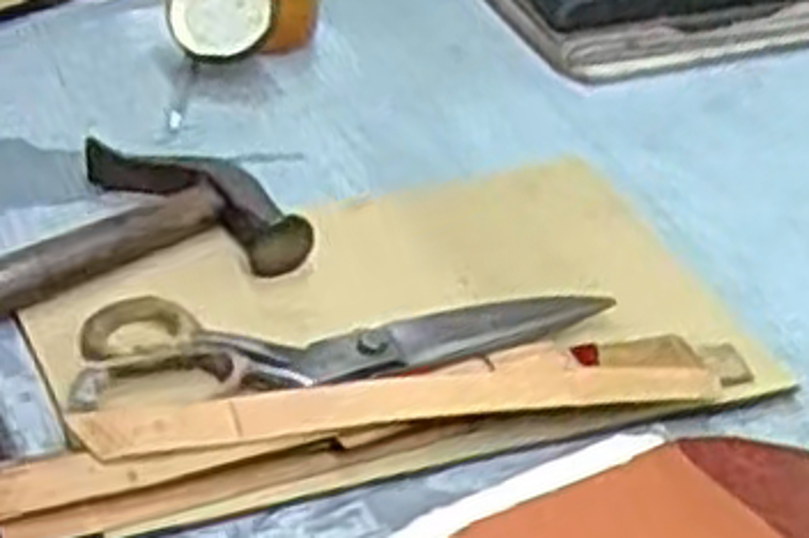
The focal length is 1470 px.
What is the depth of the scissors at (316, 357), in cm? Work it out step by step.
Edges: (83, 357), (612, 305)
Actual size parallel to the image plane: about 21.6 cm
Apparent size = sqrt((612 - 83)^2 + (357 - 305)^2) = 532 px
Depth = focal length * actual size / apparent size = 1470 * 21.6 / 532 = 59.7 cm
